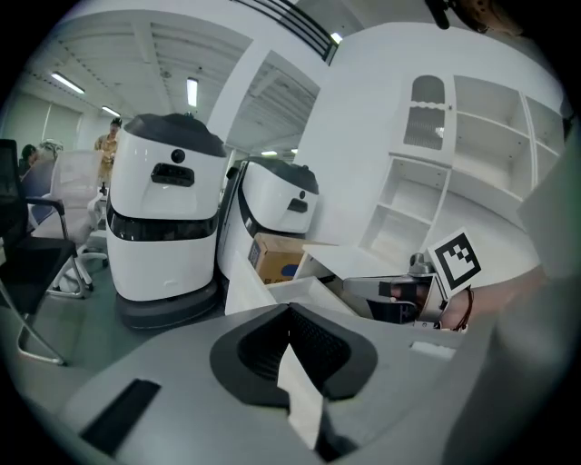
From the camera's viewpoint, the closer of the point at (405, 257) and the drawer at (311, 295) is the drawer at (311, 295).
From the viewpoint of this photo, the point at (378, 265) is 50.6 centimeters away.
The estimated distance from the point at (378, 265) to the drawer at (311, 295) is 30.3 centimeters.
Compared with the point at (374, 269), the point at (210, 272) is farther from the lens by 29.9 centimeters.
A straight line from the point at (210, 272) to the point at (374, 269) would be 86.3 centimeters long.
